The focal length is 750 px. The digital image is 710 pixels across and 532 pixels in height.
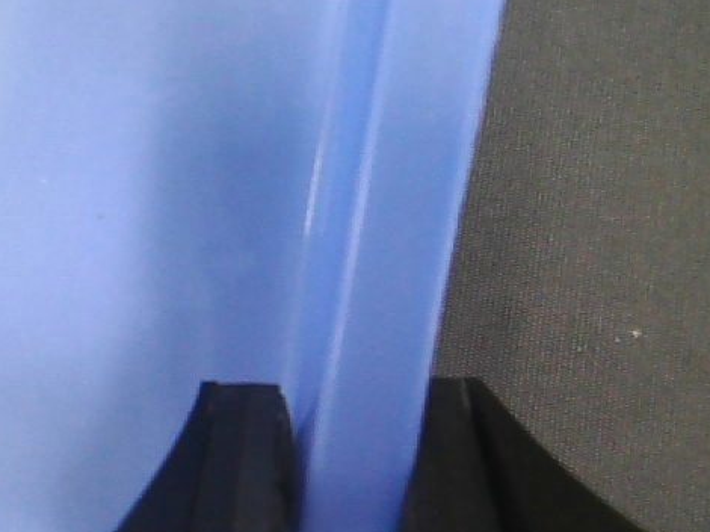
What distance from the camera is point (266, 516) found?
0.081m

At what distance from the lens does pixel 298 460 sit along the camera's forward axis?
0.104 meters

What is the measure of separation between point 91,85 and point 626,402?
235 mm

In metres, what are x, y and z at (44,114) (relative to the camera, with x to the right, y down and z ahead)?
(-0.062, -0.030, 0.147)

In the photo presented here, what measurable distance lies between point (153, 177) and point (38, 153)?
2.3cm

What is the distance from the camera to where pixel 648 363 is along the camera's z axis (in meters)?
0.299

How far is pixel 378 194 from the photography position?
10.2 cm

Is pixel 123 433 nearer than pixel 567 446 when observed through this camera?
Yes

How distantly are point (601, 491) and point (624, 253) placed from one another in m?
0.122

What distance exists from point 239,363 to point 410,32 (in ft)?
0.272

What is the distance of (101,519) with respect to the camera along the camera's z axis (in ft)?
0.513

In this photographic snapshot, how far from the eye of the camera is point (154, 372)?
15.5cm

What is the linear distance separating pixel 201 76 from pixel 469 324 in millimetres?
185

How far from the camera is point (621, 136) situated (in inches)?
12.28

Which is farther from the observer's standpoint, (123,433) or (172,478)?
(123,433)

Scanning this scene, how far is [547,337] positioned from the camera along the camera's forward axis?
305 mm

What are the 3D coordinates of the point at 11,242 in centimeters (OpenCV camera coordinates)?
(-6.9, -0.5, 14.8)

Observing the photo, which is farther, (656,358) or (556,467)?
(656,358)

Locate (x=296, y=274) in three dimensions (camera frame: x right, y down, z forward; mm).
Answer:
(-12, 2, 155)

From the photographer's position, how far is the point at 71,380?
153 millimetres

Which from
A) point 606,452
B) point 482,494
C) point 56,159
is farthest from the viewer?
point 606,452

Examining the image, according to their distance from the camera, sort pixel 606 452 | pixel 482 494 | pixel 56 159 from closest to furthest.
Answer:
pixel 482 494
pixel 56 159
pixel 606 452

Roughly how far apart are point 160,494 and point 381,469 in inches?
1.08
